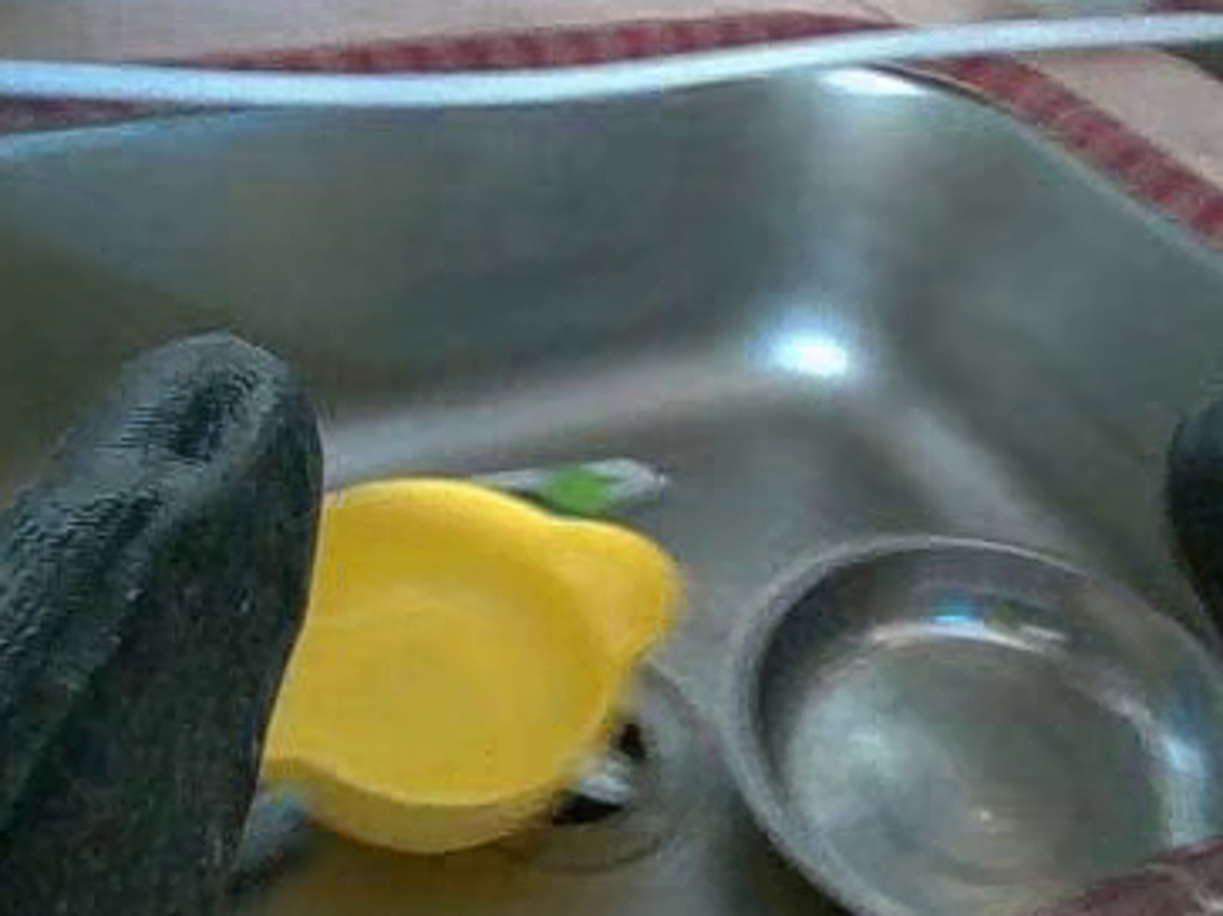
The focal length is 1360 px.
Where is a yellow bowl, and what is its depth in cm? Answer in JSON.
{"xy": [439, 658], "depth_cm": 37.7}
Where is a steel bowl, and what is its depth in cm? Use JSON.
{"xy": [995, 725], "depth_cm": 43.4}
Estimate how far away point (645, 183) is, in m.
0.48
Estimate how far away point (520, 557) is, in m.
0.40
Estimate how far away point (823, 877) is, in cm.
36.2
